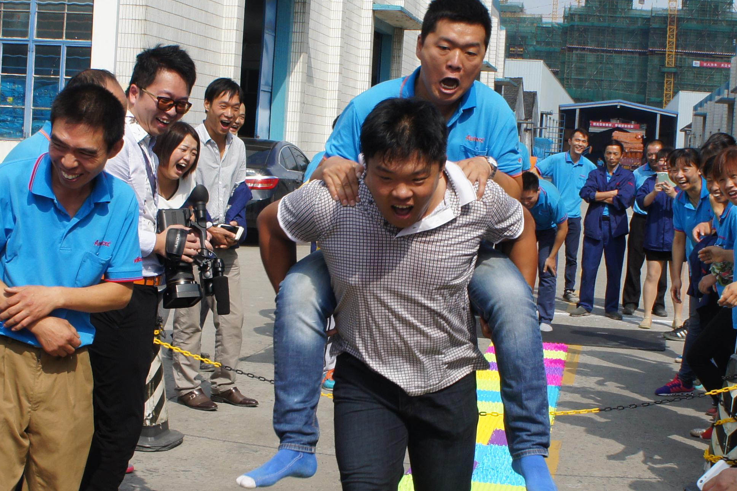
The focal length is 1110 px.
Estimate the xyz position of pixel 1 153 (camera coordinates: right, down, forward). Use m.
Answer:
(-6.06, -1.51, 18.44)

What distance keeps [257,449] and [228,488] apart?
76 centimetres

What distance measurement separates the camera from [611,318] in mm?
13516

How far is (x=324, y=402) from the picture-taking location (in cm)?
816

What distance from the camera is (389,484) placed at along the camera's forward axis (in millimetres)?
3854

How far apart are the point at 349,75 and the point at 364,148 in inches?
968

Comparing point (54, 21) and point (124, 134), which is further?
point (54, 21)

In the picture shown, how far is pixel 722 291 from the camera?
281 inches

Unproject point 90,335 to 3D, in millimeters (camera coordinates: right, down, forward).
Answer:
(-1029, 333, 4119)

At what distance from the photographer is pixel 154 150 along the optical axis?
20.2 feet

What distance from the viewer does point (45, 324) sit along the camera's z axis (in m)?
3.81

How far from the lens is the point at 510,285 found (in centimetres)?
403

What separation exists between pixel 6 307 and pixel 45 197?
431mm

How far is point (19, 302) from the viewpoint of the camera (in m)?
3.81

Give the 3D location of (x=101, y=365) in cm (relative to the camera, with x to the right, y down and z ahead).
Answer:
(-116, 52, 485)

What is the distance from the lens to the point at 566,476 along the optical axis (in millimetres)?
6493

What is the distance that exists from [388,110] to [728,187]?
488cm

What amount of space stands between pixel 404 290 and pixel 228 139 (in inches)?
155

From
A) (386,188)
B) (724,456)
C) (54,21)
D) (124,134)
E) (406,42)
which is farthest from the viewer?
(406,42)

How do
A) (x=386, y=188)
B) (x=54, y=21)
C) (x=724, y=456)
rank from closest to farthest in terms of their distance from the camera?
1. (x=386, y=188)
2. (x=724, y=456)
3. (x=54, y=21)

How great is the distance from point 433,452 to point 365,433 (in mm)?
278

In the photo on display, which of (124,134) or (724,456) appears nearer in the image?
(124,134)

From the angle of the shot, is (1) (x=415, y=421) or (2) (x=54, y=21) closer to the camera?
(1) (x=415, y=421)
